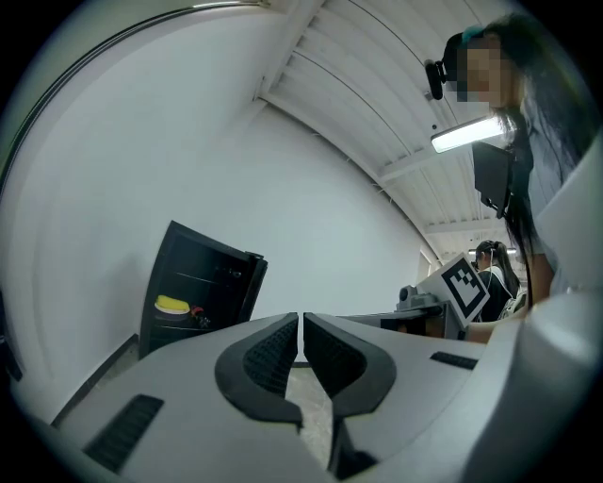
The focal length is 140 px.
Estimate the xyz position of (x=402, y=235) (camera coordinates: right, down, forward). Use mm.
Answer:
(1925, -117, 2398)

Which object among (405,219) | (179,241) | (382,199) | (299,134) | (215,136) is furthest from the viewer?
(405,219)

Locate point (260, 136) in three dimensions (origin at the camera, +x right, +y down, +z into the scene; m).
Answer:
(-0.444, -1.122, 1.285)

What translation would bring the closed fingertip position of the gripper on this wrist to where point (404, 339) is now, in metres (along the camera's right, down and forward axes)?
(0.047, -0.001, -0.052)

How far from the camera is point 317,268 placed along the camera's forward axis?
1.476 metres

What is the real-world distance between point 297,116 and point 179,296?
2099 millimetres

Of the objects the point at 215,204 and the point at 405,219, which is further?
the point at 405,219

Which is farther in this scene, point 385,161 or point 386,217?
point 386,217

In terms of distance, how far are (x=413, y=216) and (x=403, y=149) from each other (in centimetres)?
152.1

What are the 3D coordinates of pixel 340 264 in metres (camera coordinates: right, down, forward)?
(0.450, 0.272, 1.626)

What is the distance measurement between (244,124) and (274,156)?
0.495 m

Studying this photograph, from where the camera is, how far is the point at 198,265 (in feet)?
2.046

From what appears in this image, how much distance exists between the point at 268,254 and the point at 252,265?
658 mm

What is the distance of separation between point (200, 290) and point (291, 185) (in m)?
1.217

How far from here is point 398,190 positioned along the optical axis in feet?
7.207

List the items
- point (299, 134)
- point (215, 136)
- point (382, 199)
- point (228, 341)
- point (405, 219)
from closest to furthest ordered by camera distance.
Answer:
point (228, 341)
point (215, 136)
point (299, 134)
point (382, 199)
point (405, 219)

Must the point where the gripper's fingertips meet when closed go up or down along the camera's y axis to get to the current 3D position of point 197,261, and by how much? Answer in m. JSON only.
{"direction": "down", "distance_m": 0.049}

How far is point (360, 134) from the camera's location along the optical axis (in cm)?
157.1

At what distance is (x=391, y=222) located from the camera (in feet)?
7.317

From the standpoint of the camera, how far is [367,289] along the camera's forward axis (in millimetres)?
1821

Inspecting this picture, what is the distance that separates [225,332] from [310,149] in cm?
192.1

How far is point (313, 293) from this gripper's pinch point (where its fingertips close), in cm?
141.8

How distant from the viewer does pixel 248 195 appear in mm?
1204

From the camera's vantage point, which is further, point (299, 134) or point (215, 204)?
point (299, 134)

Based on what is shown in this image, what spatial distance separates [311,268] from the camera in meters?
1.447

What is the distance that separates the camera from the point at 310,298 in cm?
141.8

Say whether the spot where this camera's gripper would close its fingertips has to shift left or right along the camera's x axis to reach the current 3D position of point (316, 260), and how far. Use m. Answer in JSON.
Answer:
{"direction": "right", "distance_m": 0.138}
